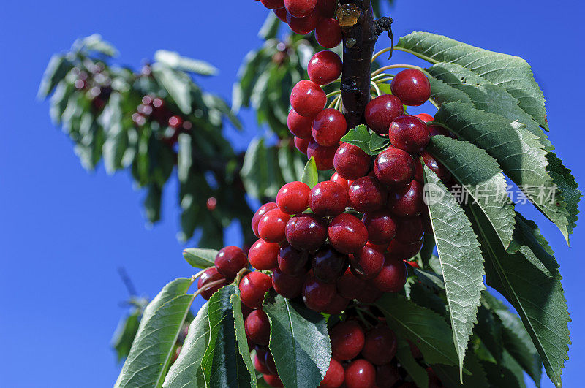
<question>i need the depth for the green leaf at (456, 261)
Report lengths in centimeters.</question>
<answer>Roughly 40.2 centimeters</answer>
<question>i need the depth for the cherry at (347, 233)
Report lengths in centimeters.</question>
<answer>Roughly 43.6 centimeters</answer>
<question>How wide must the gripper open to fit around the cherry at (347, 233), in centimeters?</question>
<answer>Roughly 2.4 centimeters</answer>
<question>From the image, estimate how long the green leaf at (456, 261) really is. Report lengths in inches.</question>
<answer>Roughly 4.4 inches</answer>
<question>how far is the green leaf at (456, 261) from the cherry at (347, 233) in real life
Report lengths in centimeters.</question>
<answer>Roughly 6.7 centimeters</answer>
